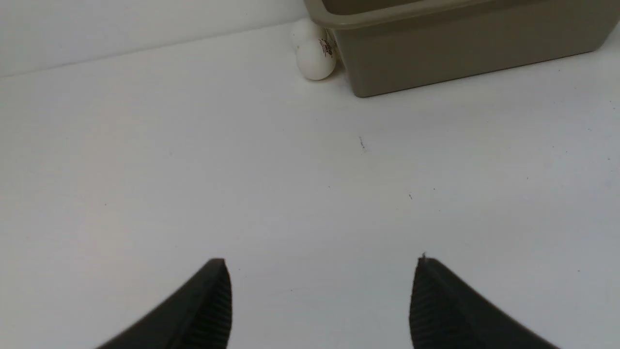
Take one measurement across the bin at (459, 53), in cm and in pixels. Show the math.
True size ≈ 28.6 cm
Opposite edges: (295, 48), (597, 48)
Size in the image = 597 − 295 = 302 px
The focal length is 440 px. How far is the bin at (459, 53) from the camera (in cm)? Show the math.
Distance from the camera = focal length × true size ÷ size in the image = 440 × 28.6 ÷ 302 = 41.7 cm
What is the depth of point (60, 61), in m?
0.550
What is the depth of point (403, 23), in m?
0.350
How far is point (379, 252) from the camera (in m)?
0.298
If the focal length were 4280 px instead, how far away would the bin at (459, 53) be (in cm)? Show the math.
Distance from the camera = focal length × true size ÷ size in the image = 4280 × 28.6 ÷ 302 = 405.3 cm
